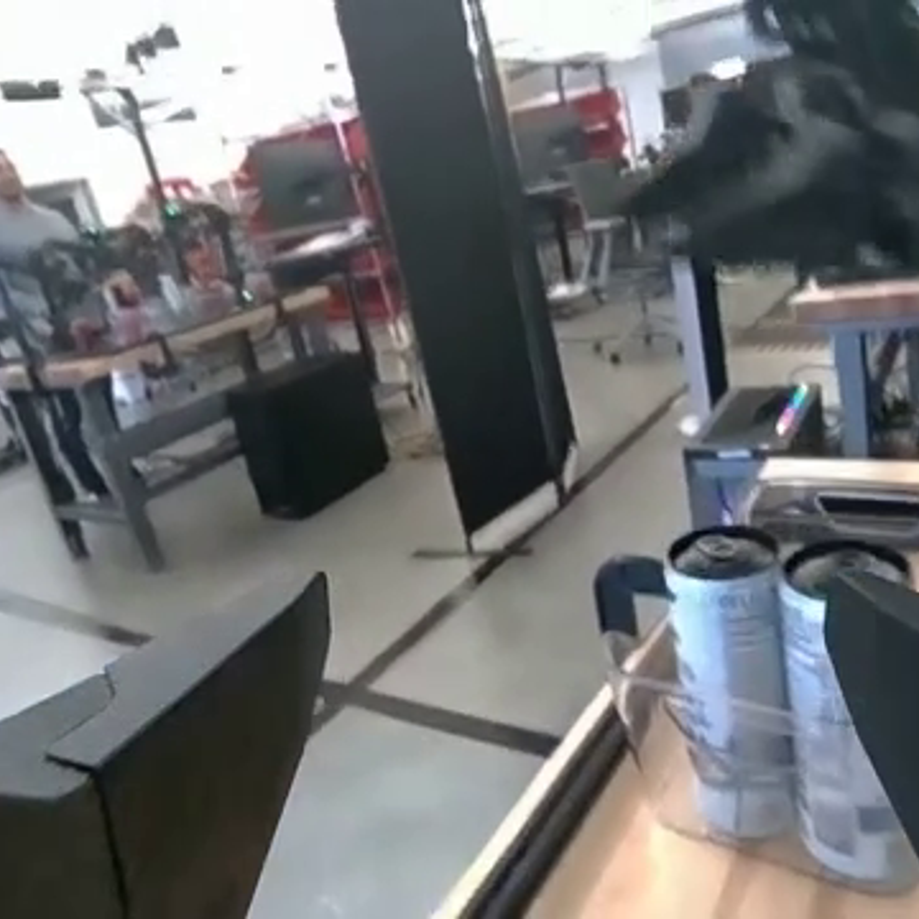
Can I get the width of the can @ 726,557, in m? Somewhere near 0.050 m.
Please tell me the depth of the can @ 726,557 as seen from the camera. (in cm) Approximately 39.2 cm.
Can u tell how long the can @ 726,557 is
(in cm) About 15.7 cm.
